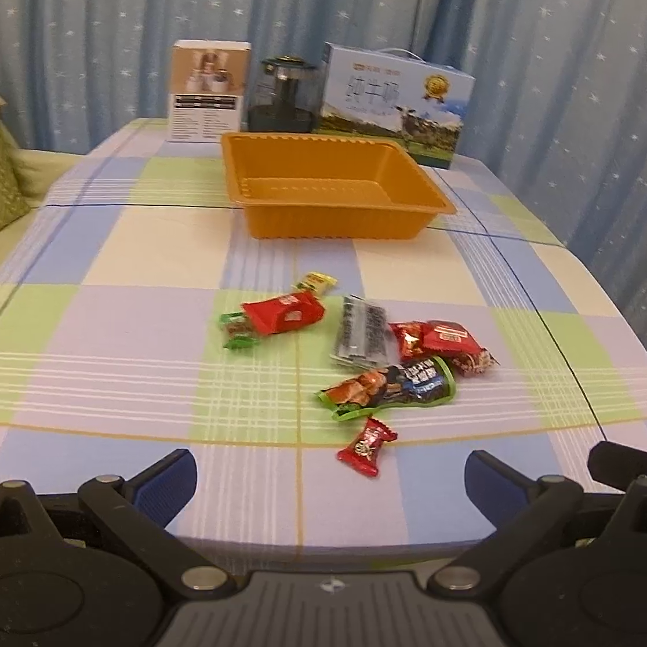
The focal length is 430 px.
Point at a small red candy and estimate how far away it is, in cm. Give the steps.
Location: (367, 447)
Edge pixels: (354, 469), (383, 422)
Span in the image = √((383 − 354)² + (469 − 422)²) = 55 px
Physical span ≈ 3.9 cm
Distance from the camera = focal length × physical span ÷ span in the image = 430 × 3.9 ÷ 55 = 30.5 cm
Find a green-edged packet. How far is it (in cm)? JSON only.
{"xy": [389, 389], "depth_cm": 32.8}
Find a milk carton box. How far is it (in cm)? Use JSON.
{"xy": [395, 106], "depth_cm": 69.6}
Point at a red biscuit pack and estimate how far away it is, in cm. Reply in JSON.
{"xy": [444, 337], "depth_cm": 36.2}
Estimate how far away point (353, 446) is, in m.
0.298
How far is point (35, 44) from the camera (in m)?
0.851
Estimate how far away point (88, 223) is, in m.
0.459
